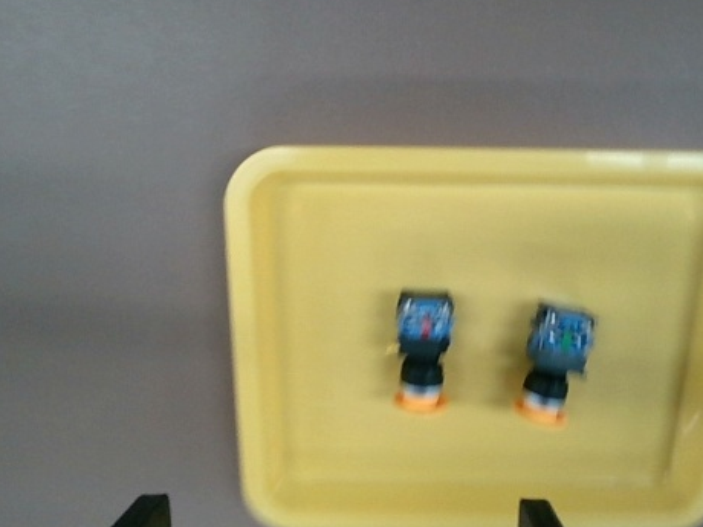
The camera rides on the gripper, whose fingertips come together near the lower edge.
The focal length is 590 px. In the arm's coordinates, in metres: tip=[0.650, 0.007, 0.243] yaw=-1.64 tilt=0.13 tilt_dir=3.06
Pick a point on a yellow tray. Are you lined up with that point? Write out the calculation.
Yellow tray: at (648, 240)
Where the gripper would land: (369, 299)
Gap right in the image ~ 0.184 m
Gap up in the image ~ 0.038 m
Image right, in the arm's axes = (cos(yaw), sin(yaw)) = (cos(-1.64), sin(-1.64)) = (-0.069, -0.998)
Image up, in the arm's axes = (-sin(yaw), cos(yaw)) = (0.998, -0.069)
Move = gap right * image right + gap up * image up = 0.184 * (-0.069, -0.998) + 0.038 * (0.998, -0.069) = (0.025, -0.186) m
Goal = tip + move = (0.650, 0.007) + (0.025, -0.186) = (0.675, -0.179) m
Distance to move = sqrt(0.025**2 + (-0.186)**2) = 0.188 m
Lined up (within 0.02 m)? 0.188 >= 0.02, so no
